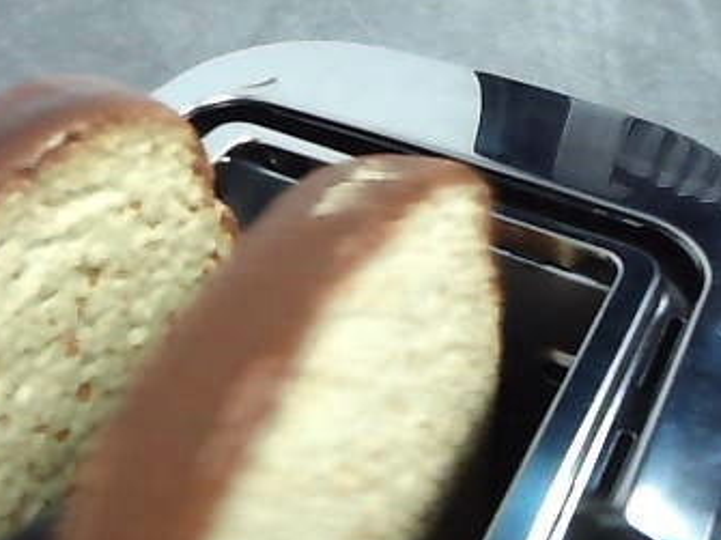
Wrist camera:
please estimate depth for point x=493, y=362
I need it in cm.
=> 17.1 centimetres
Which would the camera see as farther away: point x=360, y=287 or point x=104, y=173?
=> point x=104, y=173
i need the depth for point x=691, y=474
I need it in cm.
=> 16.1 centimetres
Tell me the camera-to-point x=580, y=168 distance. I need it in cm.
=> 22.0 centimetres
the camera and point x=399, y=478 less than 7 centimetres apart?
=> no
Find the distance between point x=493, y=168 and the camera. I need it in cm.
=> 22.0 centimetres
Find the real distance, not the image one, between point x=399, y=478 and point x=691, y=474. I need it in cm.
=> 5.3 centimetres
